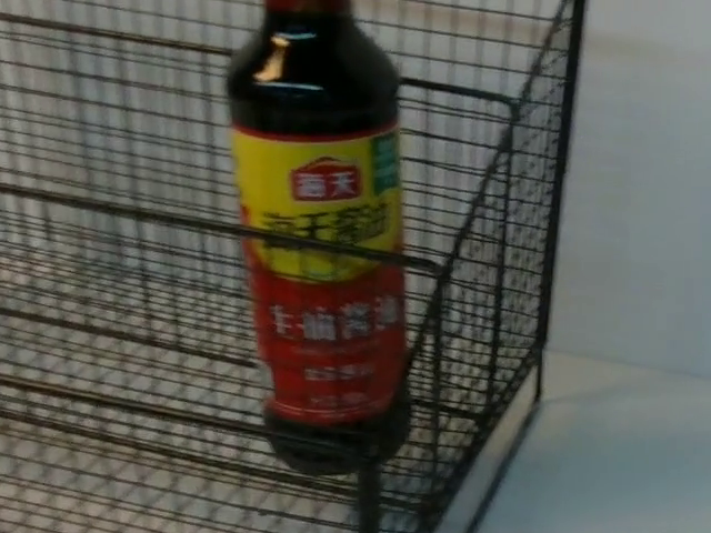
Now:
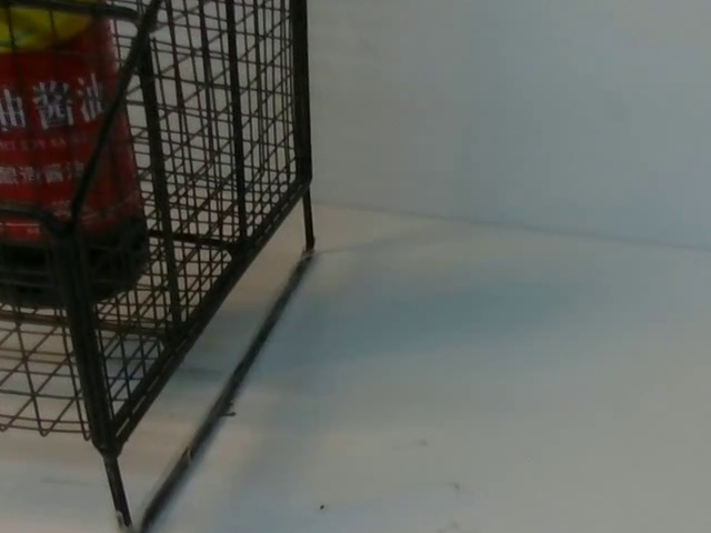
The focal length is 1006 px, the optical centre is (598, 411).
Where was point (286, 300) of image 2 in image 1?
[515, 452]
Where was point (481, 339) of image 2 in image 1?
[684, 507]
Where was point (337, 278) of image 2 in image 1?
[559, 430]
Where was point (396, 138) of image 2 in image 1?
[622, 299]
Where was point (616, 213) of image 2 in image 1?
out of view
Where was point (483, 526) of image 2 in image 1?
out of view
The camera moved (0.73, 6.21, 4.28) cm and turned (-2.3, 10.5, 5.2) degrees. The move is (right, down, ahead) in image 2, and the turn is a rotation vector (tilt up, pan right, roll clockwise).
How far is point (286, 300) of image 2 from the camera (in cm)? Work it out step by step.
Match in image 1: (515, 452)
Lens distortion: small
Corrected for the turn = (515, 452) rotated by (2.3, -10.5, -5.2) degrees = (327, 428)
Parallax in y = 428 - 300 = 128 px
Pixels from centre = 428 - 411 = 17 px
Depth = (focal length × move down - pixels from centre × move ahead) / parallax = (1006 × 6.21 - 17 × 4.28) / 128 = (6247.26 - 72.76) / 128 = 6174.5 / 128 = 48.2 cm
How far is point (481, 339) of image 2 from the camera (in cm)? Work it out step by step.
Match in image 1: (684, 507)
Lens distortion: small
Corrected for the turn = (684, 507) rotated by (2.3, -10.5, -5.2) degrees = (506, 467)
Parallax in y = 467 - 339 = 128 px
Pixels from centre = 467 - 411 = 56 px
Depth = (focal length × move down - pixels from centre × move ahead) / parallax = (1006 × 6.21 - 56 × 4.28) / 128 = (6247.26 - 239.68) / 128 = 6007.58 / 128 = 46.9 cm
